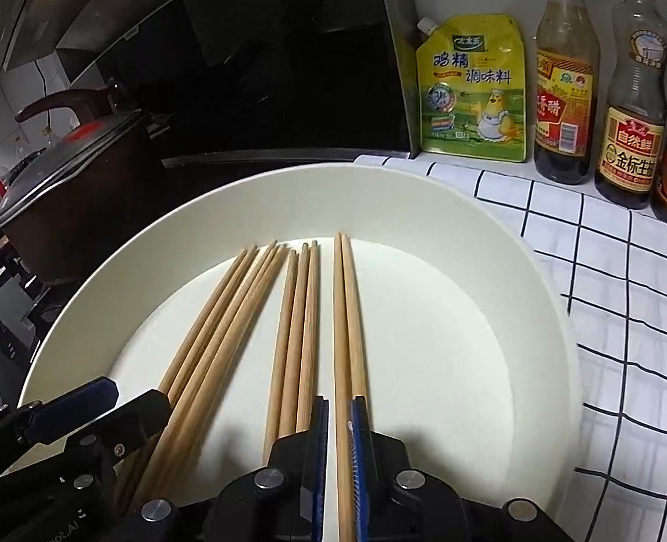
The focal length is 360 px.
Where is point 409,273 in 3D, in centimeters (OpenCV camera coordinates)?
(4.7, 0.1, 22.3)

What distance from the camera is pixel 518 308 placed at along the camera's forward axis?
14.6cm

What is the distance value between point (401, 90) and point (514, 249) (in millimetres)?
275

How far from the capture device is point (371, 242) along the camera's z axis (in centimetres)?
25.0

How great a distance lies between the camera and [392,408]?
16.0 cm

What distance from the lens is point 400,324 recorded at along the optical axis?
0.196m

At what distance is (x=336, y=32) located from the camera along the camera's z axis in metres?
0.330

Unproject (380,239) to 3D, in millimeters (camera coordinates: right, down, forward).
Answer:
(32, -22, 245)

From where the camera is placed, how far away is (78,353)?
7.88 inches

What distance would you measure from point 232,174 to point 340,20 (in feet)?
0.923

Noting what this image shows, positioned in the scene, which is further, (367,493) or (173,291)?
(173,291)

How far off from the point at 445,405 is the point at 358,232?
13.7 centimetres

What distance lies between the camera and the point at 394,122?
380 mm

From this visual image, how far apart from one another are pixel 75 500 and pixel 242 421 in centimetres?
11.4

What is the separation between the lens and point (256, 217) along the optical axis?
267 millimetres

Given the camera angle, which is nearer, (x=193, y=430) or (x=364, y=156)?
(x=193, y=430)

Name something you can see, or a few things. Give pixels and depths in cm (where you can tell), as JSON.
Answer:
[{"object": "lidded pot", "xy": [68, 193], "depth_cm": 22.6}, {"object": "checked cloth", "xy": [656, 309]}]

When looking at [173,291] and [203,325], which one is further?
[173,291]
